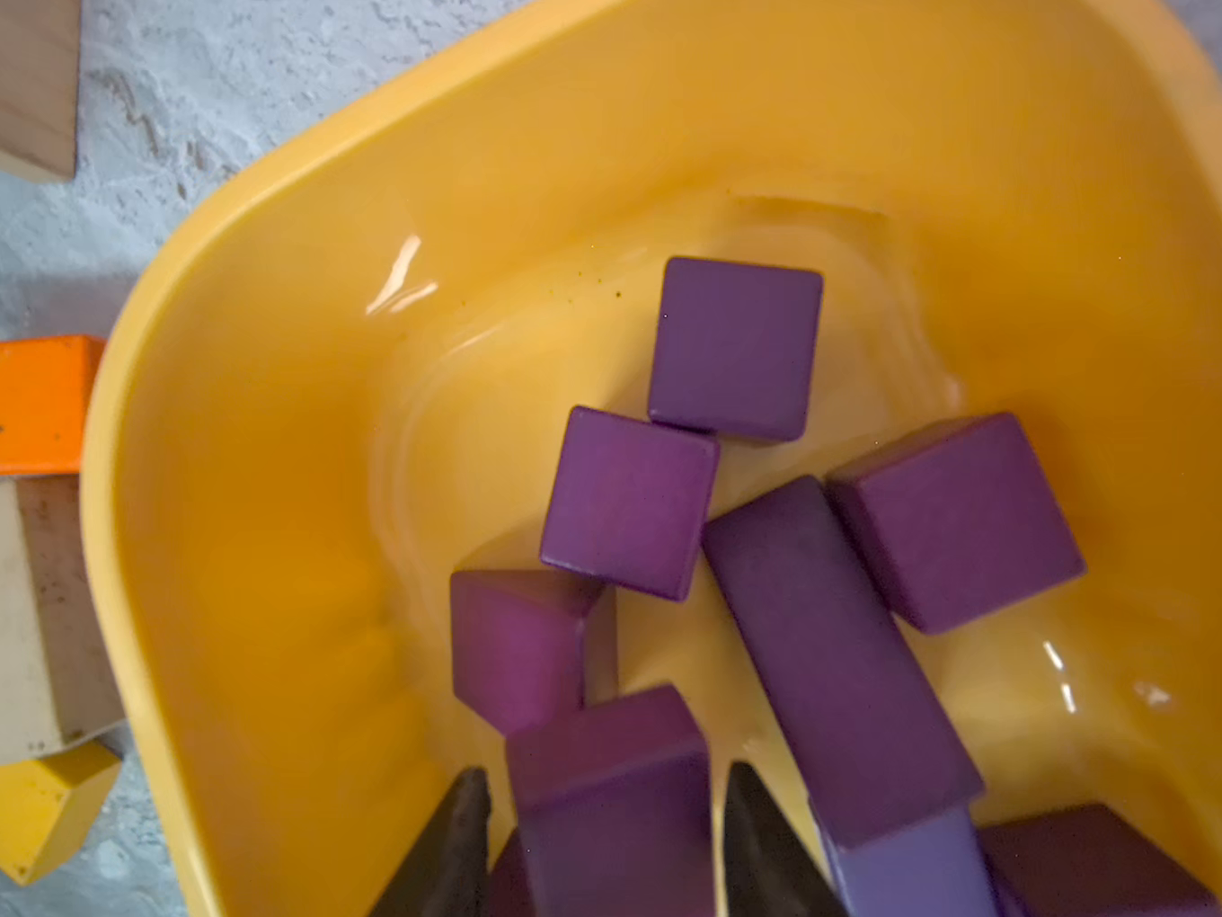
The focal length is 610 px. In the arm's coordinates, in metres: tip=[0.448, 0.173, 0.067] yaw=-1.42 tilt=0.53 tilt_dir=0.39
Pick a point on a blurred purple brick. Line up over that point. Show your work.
Blurred purple brick: at (610, 822)
Where the gripper would land: (601, 801)
Offset right in the image ~ 0.003 m
Offset up in the image ~ 0.002 m
Image right, in the arm's axes = (cos(yaw), sin(yaw)) = (cos(-1.42), sin(-1.42)) = (0.150, -0.989)
Image up, in the arm's axes = (-sin(yaw), cos(yaw)) = (0.989, 0.150)
Move = offset right * image right + offset up * image up = 0.003 * (0.150, -0.989) + 0.002 * (0.989, 0.150) = (0.002, -0.003) m
Target = tip + move = (0.448, 0.173) + (0.002, -0.003) = (0.450, 0.170) m
Distance to move = sqrt(0.002**2 + (-0.003)**2) = 0.004 m
Lined up before moving (within 0.02 m)? 0.004 < 0.02, so yes
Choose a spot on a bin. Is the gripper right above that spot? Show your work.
Bin: at (257, 448)
Where the gripper would land: (601, 801)
Offset right in the image ~ -0.068 m
Offset up in the image ~ 0.052 m
Image right, in the arm's axes = (cos(yaw), sin(yaw)) = (cos(-1.42), sin(-1.42)) = (0.150, -0.989)
Image up, in the arm's axes = (-sin(yaw), cos(yaw)) = (0.989, 0.150)
Move = offset right * image right + offset up * image up = -0.068 * (0.150, -0.989) + 0.052 * (0.989, 0.150) = (0.041, 0.075) m
Target = tip + move = (0.448, 0.173) + (0.041, 0.075) = (0.489, 0.248) m
Distance to move = sqrt(0.041**2 + 0.075**2) = 0.085 m
Lined up (within 0.02 m)? 0.085 >= 0.02, so no
